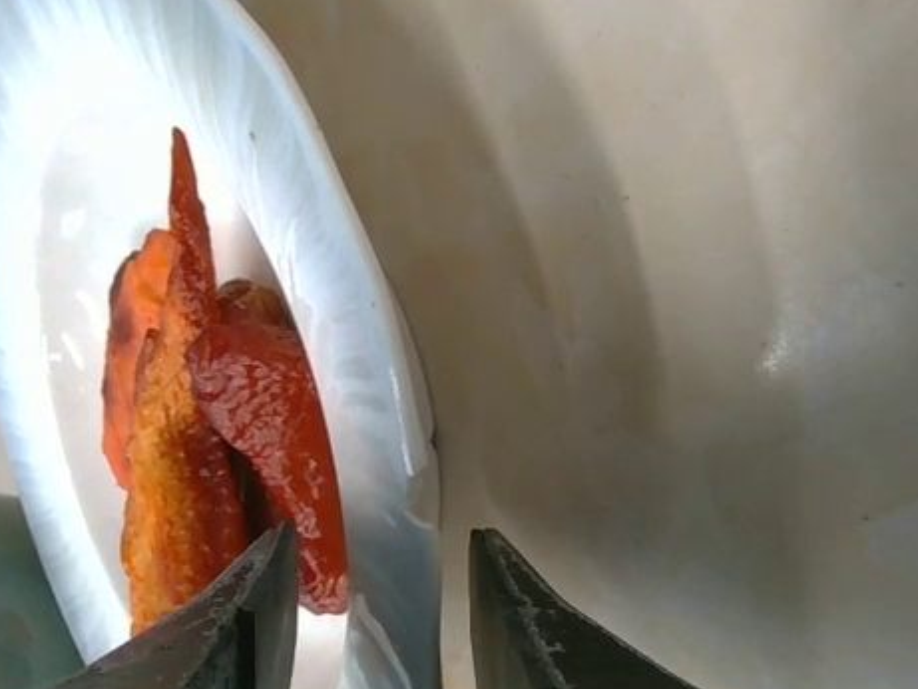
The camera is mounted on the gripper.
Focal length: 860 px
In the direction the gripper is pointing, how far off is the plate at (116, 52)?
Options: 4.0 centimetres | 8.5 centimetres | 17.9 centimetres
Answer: 8.5 centimetres
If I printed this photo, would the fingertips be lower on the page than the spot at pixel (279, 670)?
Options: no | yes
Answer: no
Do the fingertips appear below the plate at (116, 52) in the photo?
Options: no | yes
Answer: yes
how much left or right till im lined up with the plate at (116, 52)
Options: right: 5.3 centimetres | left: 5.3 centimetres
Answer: left: 5.3 centimetres
